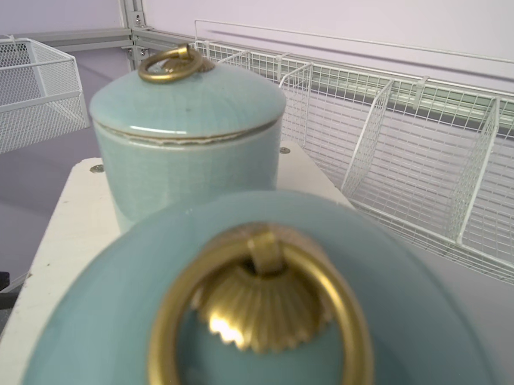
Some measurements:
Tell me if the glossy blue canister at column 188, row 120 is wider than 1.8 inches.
yes
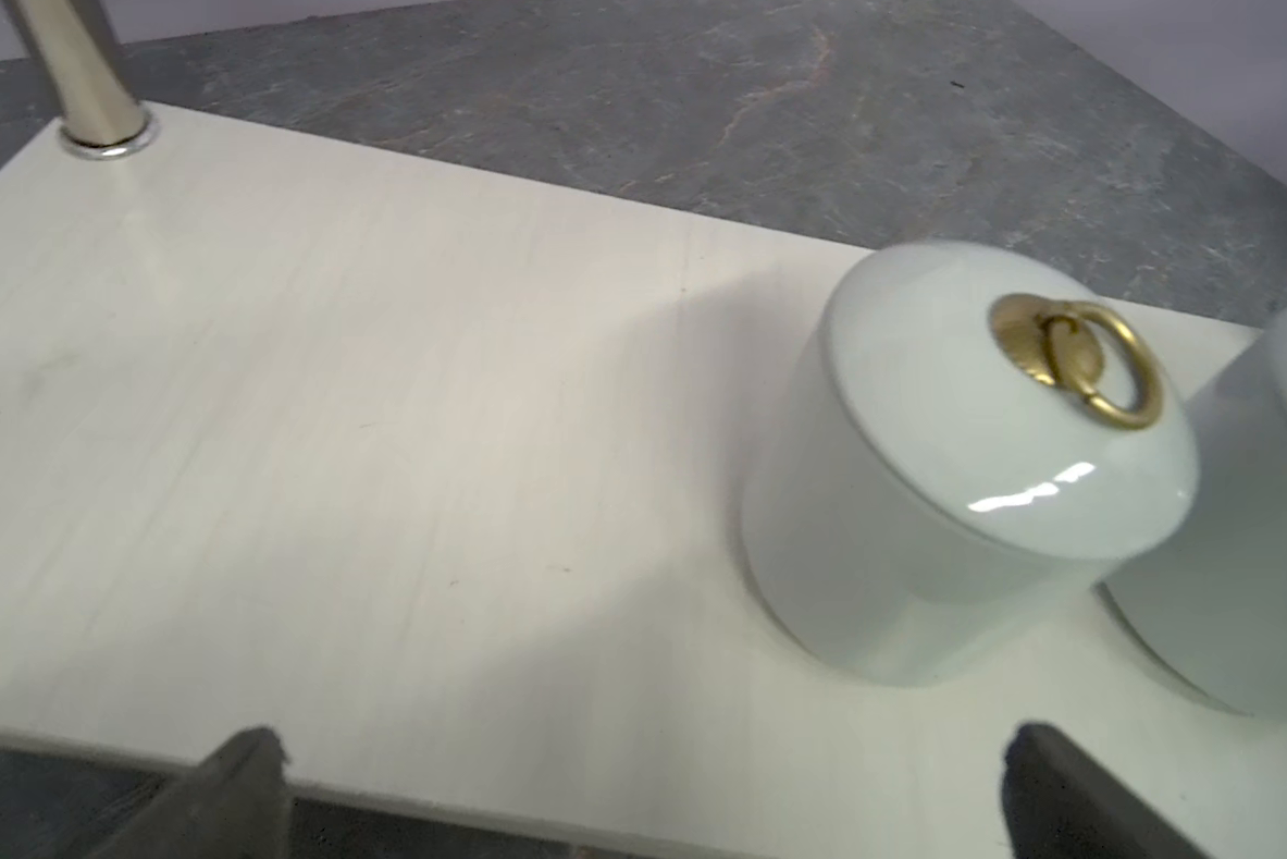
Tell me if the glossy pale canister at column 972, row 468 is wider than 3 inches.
yes
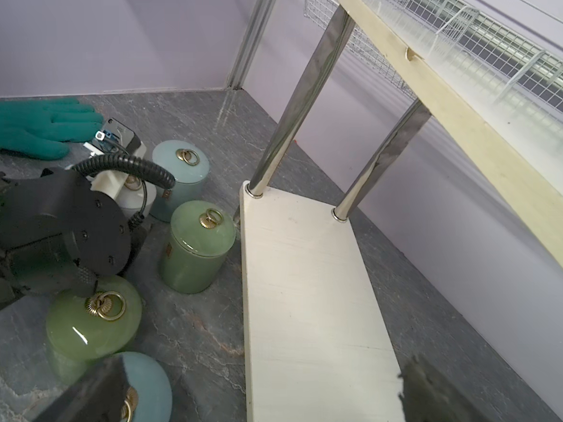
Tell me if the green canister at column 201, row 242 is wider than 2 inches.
yes
